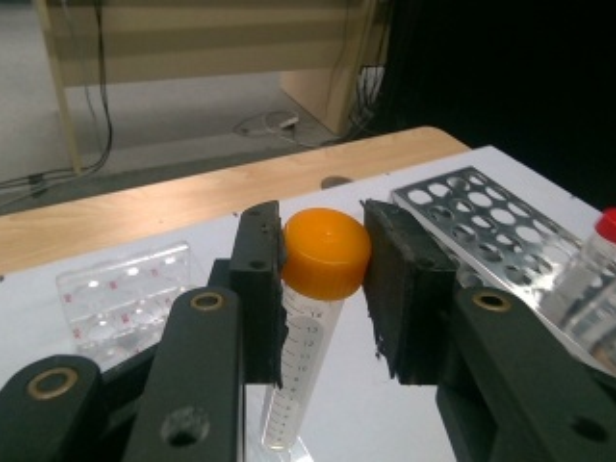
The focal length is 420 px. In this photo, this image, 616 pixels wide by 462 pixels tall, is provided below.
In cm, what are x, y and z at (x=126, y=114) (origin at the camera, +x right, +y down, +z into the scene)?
(-83.9, -53.7, 186.7)

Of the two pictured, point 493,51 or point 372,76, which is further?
point 372,76

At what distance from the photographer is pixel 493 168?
0.555 meters

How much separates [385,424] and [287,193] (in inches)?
10.78

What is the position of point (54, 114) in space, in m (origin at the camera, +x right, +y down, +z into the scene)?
(-1.144, -0.526, 1.803)

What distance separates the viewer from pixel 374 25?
1.675m

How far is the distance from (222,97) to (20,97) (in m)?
0.959

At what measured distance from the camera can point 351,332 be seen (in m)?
0.322

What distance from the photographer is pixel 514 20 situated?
3.672ft

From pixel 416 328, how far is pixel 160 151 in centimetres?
175.9

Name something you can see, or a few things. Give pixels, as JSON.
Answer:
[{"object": "orange-capped tube", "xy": [316, 287]}, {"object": "clear plastic rack", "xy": [124, 297]}]

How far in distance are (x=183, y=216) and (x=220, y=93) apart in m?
1.944

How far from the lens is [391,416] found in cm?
27.6

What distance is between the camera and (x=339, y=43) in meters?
1.673

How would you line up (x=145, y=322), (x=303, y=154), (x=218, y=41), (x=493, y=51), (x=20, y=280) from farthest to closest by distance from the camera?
(x=218, y=41)
(x=493, y=51)
(x=303, y=154)
(x=20, y=280)
(x=145, y=322)

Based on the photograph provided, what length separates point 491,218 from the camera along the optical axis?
0.335 metres

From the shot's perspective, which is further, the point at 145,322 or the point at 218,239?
the point at 218,239

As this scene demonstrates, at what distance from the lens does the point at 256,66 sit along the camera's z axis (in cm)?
156.8
